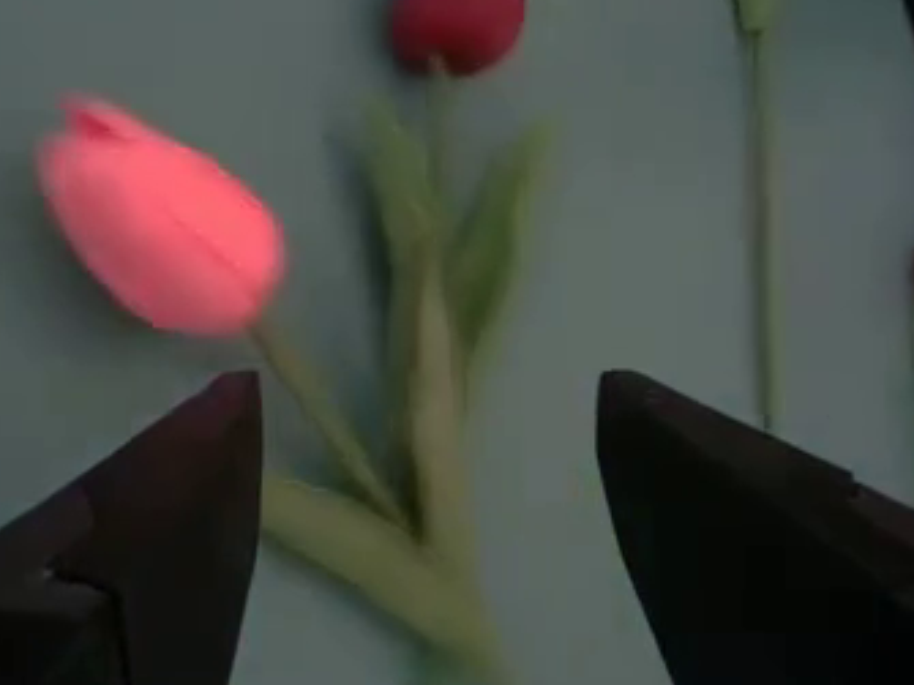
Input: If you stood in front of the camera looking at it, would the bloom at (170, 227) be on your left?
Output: no
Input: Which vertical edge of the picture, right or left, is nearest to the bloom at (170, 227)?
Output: left
